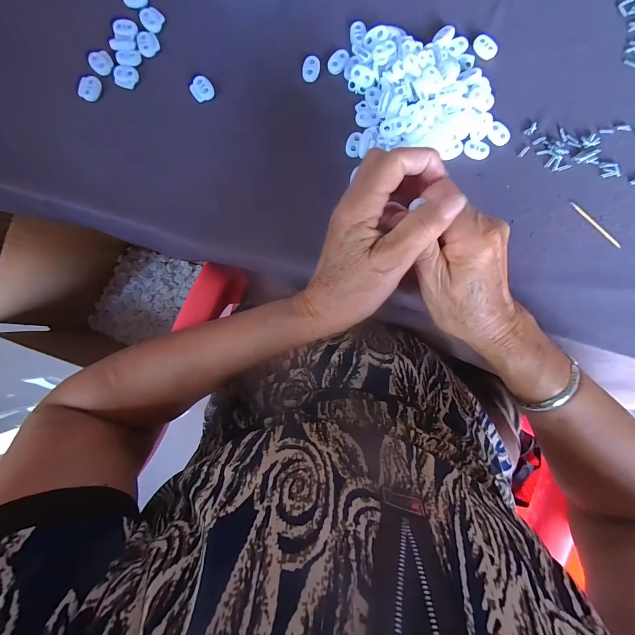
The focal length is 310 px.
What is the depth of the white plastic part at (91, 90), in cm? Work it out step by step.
Edges: (90, 75), (90, 102)
Actual size ≈ 2.6 cm
Size in the image = 102 − 75 = 27 px
Depth = focal length × actual size ÷ size in the image = 310 × 2.6 ÷ 27 = 29.9 cm
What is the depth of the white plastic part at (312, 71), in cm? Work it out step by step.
Edges: (313, 55), (308, 83)
Actual size ≈ 2.6 cm
Size in the image = √((313 − 308)² + (83 − 55)²) = 28 px
Depth = focal length × actual size ÷ size in the image = 310 × 2.6 ÷ 28 = 28.8 cm
